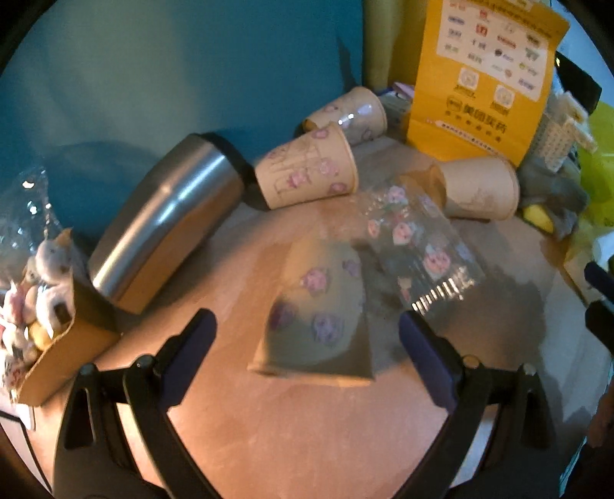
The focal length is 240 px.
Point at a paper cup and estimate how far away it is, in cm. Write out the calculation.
Location: (312, 167)
Opposite edges: (260, 188), (352, 154)
Apparent size = √((352 - 260)² + (188 - 154)²) = 98 px
True size ≈ 8.3 cm
Depth = focal length · true size / apparent size = 240 · 8.3 / 98 = 20.3 cm
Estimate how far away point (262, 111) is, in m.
0.224
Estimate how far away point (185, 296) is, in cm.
18.7
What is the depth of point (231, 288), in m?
0.189
